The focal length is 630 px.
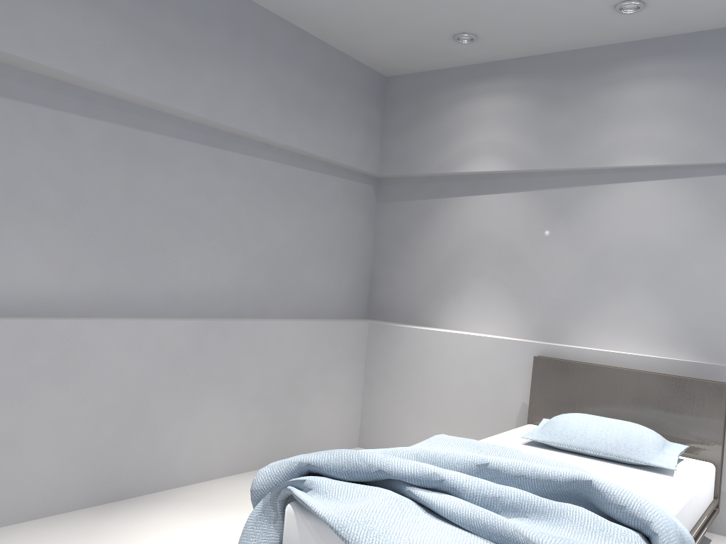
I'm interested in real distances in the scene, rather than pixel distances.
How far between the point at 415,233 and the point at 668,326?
1.82 meters

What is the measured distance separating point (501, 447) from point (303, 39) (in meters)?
2.74

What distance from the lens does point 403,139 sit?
15.2 ft

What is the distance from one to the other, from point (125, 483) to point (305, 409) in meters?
1.25

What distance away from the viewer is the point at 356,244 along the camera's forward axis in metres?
4.72

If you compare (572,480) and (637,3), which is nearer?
(572,480)

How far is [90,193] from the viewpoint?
3.05 metres

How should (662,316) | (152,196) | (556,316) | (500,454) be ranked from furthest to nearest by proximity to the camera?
(556,316)
(662,316)
(152,196)
(500,454)

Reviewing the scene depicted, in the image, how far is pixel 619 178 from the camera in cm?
379

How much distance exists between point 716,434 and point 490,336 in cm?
137

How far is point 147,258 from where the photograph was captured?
3.32 m

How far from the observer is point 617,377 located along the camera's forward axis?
3.52m

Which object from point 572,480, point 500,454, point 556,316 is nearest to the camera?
point 572,480

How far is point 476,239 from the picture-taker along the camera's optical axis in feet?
14.3

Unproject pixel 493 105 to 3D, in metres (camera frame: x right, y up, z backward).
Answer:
(0.88, 1.13, -4.24)

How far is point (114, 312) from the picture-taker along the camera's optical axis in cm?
319

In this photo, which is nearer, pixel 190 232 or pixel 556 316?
pixel 190 232

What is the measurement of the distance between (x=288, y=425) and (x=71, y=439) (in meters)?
1.38

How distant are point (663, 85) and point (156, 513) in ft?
11.7

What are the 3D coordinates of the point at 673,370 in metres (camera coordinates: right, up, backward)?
(1.73, -0.55, -3.50)

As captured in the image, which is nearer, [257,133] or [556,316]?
[257,133]

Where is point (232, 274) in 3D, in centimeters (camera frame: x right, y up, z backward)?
(-79, -1, -378)

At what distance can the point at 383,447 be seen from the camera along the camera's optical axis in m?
4.40
